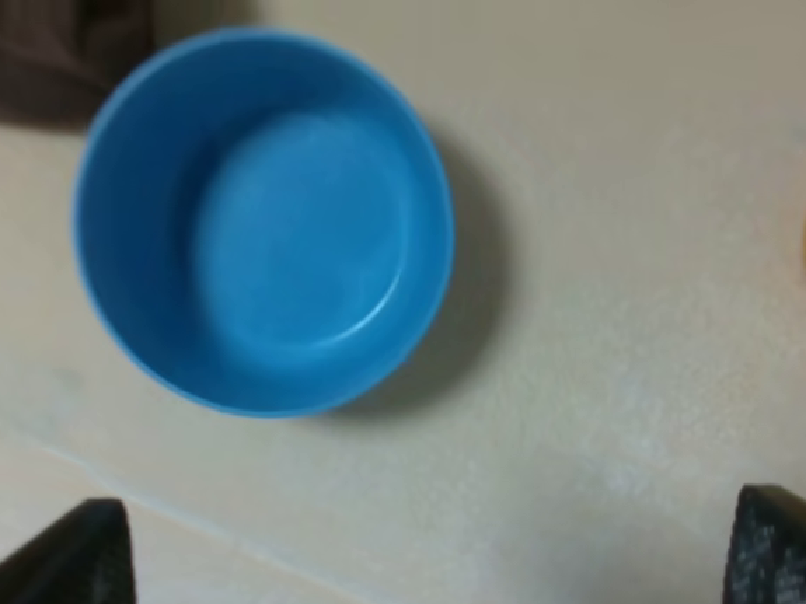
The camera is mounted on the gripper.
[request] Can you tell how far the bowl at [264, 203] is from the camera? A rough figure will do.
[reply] ~30 centimeters.
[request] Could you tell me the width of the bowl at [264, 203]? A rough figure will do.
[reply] ~11 centimeters.
